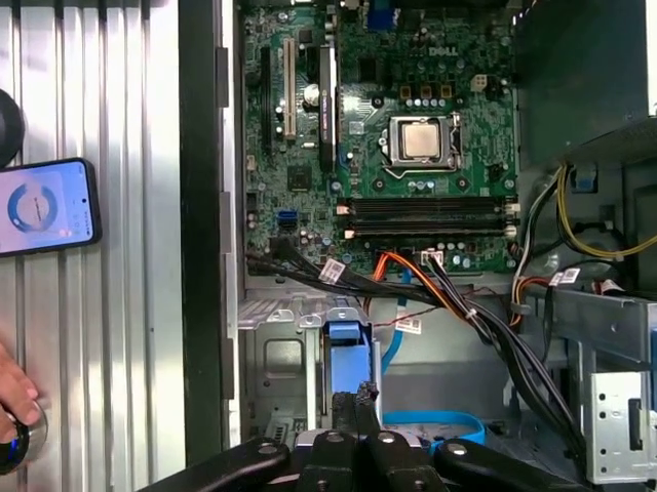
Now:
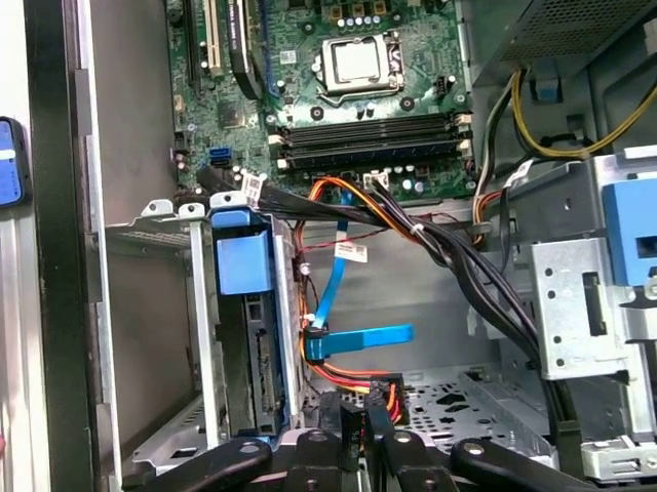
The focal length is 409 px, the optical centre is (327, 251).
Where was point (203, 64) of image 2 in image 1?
[278, 128]
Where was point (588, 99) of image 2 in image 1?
[620, 192]
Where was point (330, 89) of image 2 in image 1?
[394, 164]
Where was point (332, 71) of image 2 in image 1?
[397, 146]
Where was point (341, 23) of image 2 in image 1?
[409, 102]
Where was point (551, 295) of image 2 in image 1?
[602, 415]
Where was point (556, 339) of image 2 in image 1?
[602, 451]
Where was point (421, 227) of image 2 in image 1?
[474, 311]
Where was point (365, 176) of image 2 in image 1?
[423, 253]
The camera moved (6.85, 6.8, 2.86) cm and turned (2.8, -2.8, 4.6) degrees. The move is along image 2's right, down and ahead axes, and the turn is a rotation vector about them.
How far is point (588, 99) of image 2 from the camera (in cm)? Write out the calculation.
Same point in image 1: (620, 192)
Lens distortion: small
Corrected for the turn = (620, 192) rotated by (-2.8, 2.8, -4.6) degrees = (644, 186)
Parallax in y = 186 - 99 = 87 px
Pixels from centre = 186 - 251 = -65 px
Depth = (focal length · move down - pixels from centre · move ahead) / parallax = (409 · 6.8 - (-65) · 2.86) / 87 = (2781.2 - (-185.9)) / 87 = 2967.1 / 87 = 34.1 cm
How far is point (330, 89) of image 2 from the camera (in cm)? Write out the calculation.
Same point in image 1: (394, 164)
Lens distortion: small
Corrected for the turn = (394, 164) rotated by (-2.8, 2.8, -4.6) degrees = (408, 178)
Parallax in y = 178 - 89 = 89 px
Pixels from centre = 178 - 251 = -73 px
Depth = (focal length · move down - pixels from centre · move ahead) / parallax = (409 · 6.8 - (-73) · 2.86) / 89 = (2781.2 - (-208.78)) / 89 = 2989.98 / 89 = 33.6 cm
